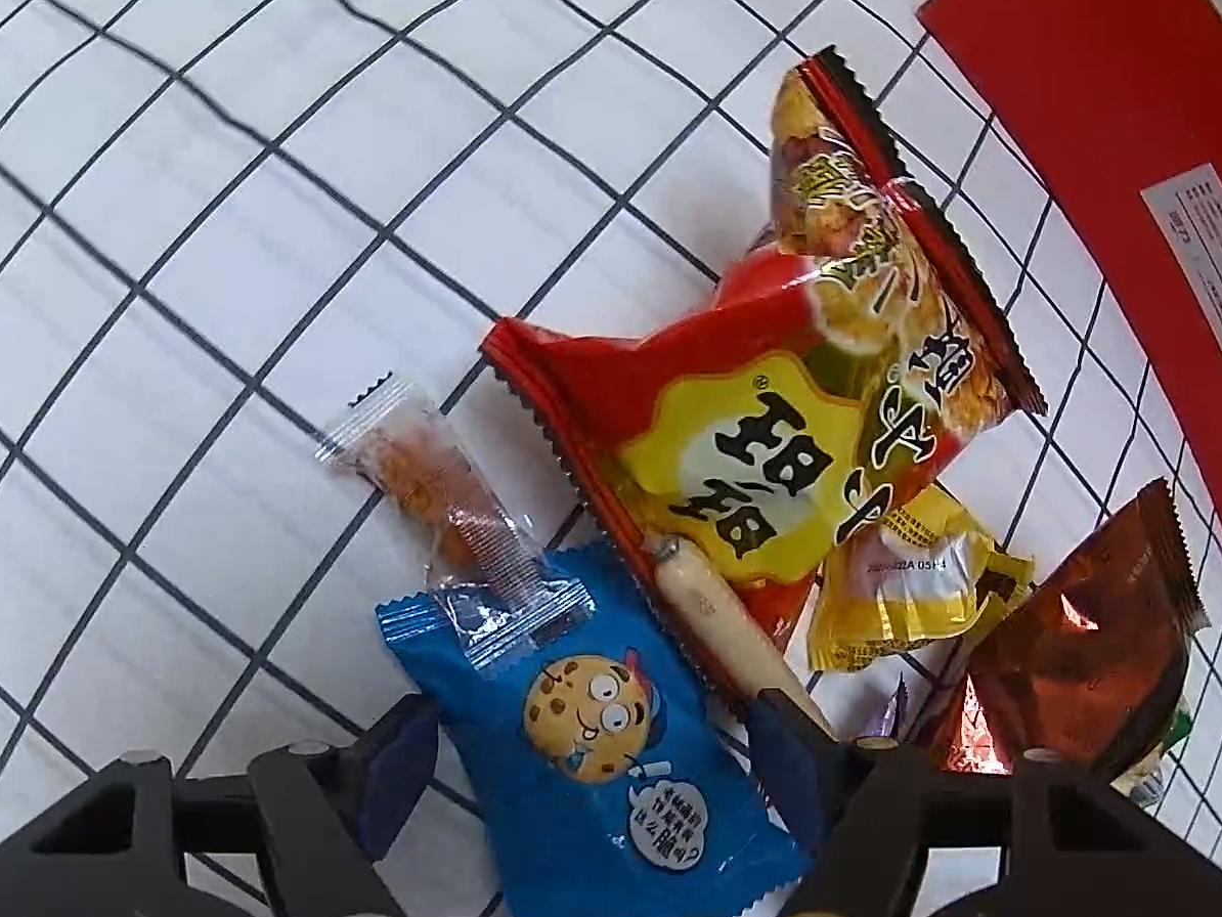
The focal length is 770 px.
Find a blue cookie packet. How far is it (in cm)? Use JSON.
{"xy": [615, 801], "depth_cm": 14.8}
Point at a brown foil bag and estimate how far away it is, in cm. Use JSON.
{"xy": [1082, 672], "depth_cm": 15.9}
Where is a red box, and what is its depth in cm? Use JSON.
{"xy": [1127, 30], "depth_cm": 15.9}
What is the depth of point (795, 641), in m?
0.191
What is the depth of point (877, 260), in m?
0.124
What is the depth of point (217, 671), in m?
0.152
